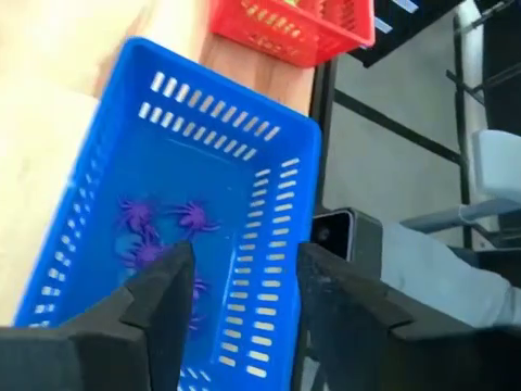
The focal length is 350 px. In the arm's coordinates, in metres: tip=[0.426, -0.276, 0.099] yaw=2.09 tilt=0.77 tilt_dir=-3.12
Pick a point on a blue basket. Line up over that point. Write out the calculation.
Blue basket: at (192, 163)
Spot straight below the gripper: (160, 283)
Error right in the picture: about 0.016 m
Error up in the picture: about 0.075 m
Picture right, in the arm's axes = (cos(yaw), sin(yaw)) = (cos(2.09), sin(2.09)) = (-0.496, 0.868)
Picture up, in the arm's axes = (-sin(yaw), cos(yaw)) = (-0.868, -0.496)
Move = error right * picture right + error up * picture up = 0.016 * (-0.496, 0.868) + 0.075 * (-0.868, -0.496) = (-0.073, -0.023) m
Target = tip + move = (0.426, -0.276) + (-0.073, -0.023) = (0.353, -0.299) m
Length of the move = sqrt((-0.073)^2 + (-0.023)^2) = 0.077 m
Lined up before the move (within 0.02 m)? 0.077 >= 0.02, so no
